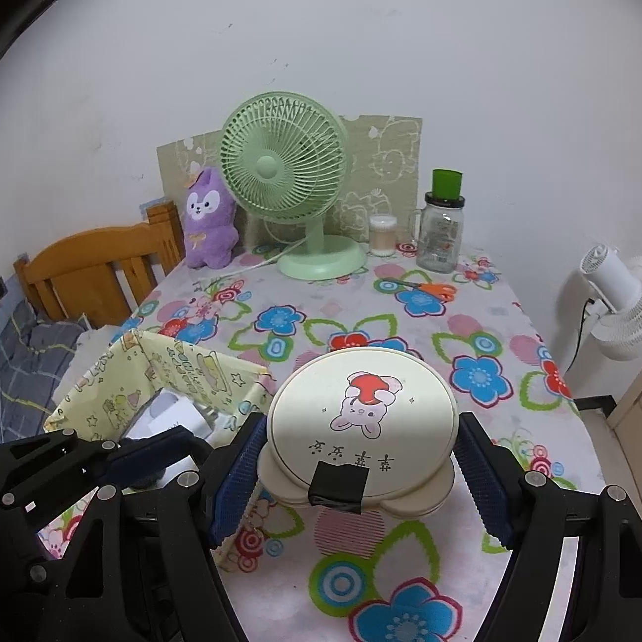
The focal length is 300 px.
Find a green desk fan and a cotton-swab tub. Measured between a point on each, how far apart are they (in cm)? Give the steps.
Green desk fan: pixel (290, 182), depth: about 37.6 cm
Cotton-swab tub: pixel (382, 234), depth: about 56.6 cm
Offset in the image plane: about 14.0 cm
Depth offset = 56.6 - 37.6 = 19.0 cm
Total distance = sqrt(offset in the image plane^2 + depth offset^2) = sqrt(14.0^2 + 19.0^2) = 23.6 cm
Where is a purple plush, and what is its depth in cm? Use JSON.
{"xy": [208, 222], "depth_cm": 52.2}
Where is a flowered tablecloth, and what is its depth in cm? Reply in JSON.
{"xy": [393, 306], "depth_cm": 45.7}
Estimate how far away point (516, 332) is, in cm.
41.1
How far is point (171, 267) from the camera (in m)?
0.639
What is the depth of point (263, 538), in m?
0.206
